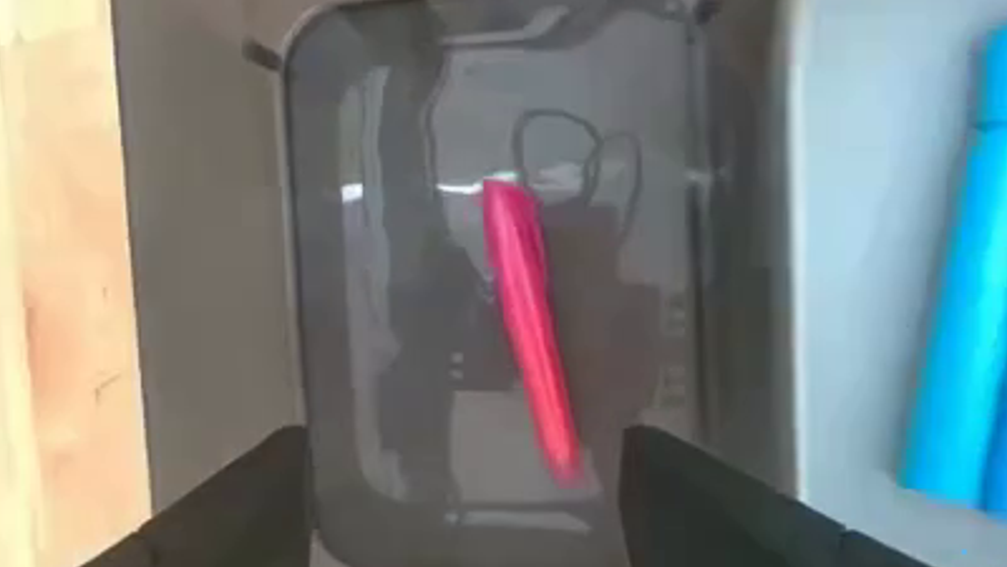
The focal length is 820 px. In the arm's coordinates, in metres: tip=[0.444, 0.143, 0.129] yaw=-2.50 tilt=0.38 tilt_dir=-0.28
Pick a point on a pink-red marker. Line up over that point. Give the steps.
Pink-red marker: pixel (527, 328)
Where the gripper would land: (538, 363)
Error right in the picture: about -0.004 m
Error up in the picture: about 0.010 m
Picture right, in the arm's axes = (cos(yaw), sin(yaw)) = (cos(-2.50), sin(-2.50)) = (-0.801, -0.598)
Picture up, in the arm's axes = (-sin(yaw), cos(yaw)) = (0.598, -0.801)
Move = error right * picture right + error up * picture up = -0.004 * (-0.801, -0.598) + 0.010 * (0.598, -0.801) = (0.009, -0.006) m
Target = tip + move = (0.444, 0.143) + (0.009, -0.006) = (0.453, 0.137) m
Length of the move = sqrt(0.009^2 + (-0.006)^2) = 0.011 m
Already lined up (within 0.02 m)? 0.011 < 0.02, so yes
